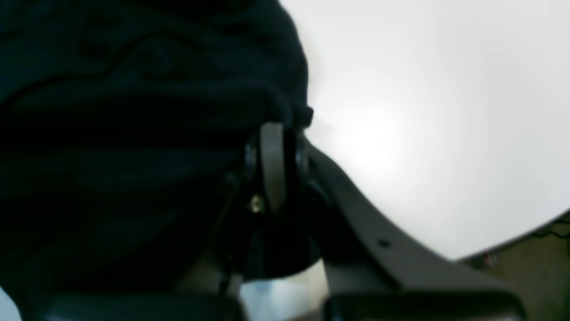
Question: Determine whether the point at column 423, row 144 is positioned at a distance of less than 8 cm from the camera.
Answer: No

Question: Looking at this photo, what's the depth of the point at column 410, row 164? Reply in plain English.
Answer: The depth of the point at column 410, row 164 is 14.7 cm.

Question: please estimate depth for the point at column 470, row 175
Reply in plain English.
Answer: In this image, the depth of the point at column 470, row 175 is roughly 15.3 cm.

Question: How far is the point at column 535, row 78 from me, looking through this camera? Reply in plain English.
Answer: Measured from the camera, the point at column 535, row 78 is 16.2 cm away.

